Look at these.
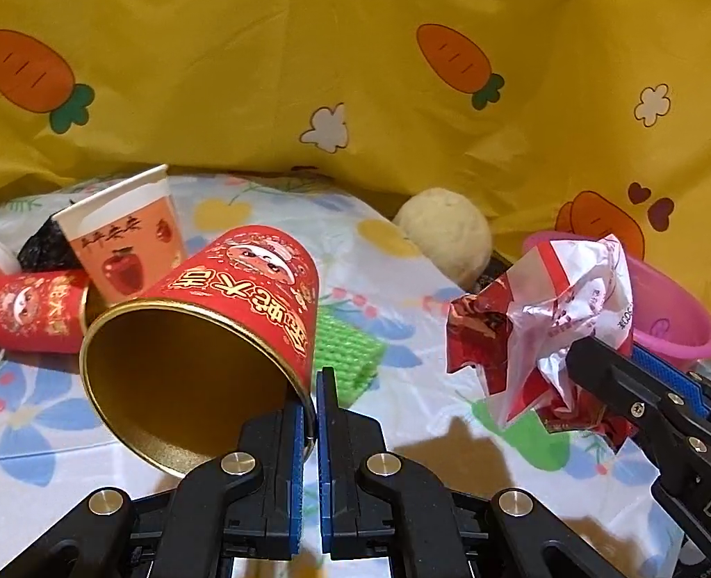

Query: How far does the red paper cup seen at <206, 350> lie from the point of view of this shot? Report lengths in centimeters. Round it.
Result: 15 centimeters
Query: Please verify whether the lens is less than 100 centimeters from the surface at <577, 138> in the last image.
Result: yes
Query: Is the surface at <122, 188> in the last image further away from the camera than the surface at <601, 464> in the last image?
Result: no
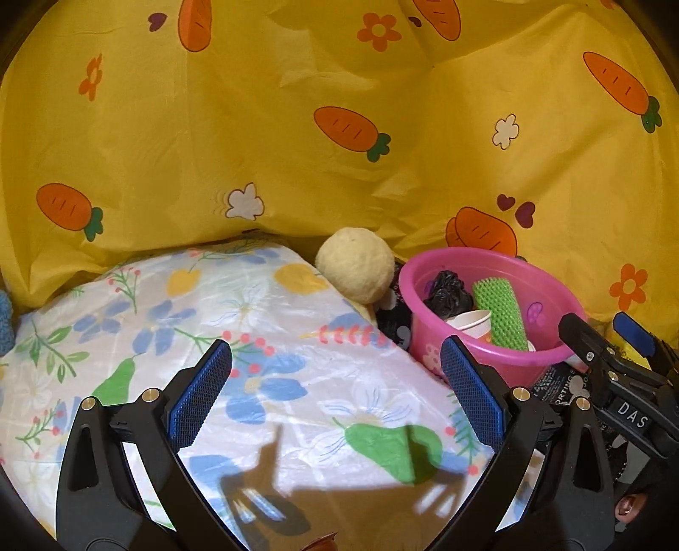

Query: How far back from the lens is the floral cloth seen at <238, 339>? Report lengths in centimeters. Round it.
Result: 26 centimeters
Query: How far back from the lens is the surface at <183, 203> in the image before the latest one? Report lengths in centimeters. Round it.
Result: 43 centimeters
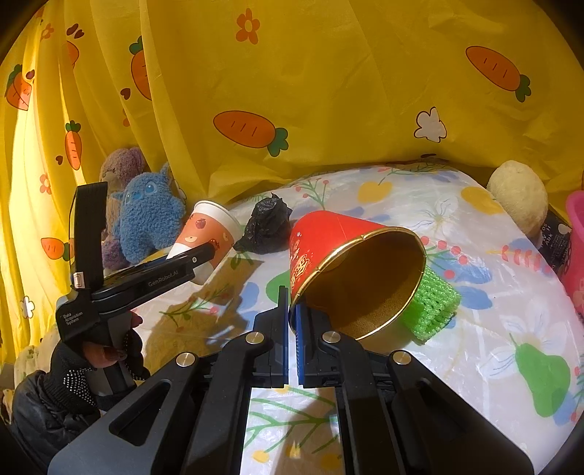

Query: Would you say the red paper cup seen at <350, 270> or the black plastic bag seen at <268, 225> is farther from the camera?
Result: the black plastic bag
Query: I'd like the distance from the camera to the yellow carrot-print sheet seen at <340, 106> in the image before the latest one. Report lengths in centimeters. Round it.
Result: 41 centimeters
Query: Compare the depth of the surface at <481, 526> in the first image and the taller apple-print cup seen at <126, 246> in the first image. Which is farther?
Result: the taller apple-print cup seen at <126, 246> in the first image
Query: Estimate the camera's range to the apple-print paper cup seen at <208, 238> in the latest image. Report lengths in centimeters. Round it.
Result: 23 centimeters
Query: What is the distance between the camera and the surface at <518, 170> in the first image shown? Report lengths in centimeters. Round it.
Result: 65 centimeters
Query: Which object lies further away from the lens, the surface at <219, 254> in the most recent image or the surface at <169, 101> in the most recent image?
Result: the surface at <169, 101> in the most recent image
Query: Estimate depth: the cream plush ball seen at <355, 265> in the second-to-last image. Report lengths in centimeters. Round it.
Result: 41 centimeters
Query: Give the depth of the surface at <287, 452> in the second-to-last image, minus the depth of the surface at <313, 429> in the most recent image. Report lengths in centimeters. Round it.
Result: 5 centimeters
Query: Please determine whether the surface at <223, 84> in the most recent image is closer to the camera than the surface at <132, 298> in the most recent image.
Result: no
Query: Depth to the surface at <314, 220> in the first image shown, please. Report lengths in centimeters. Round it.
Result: 44 centimeters
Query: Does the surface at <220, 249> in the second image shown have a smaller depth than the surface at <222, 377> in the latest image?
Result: no
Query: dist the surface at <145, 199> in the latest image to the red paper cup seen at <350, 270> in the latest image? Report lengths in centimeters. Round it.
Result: 45 centimeters
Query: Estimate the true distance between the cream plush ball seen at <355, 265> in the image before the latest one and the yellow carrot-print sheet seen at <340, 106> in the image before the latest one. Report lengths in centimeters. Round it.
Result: 30 centimeters
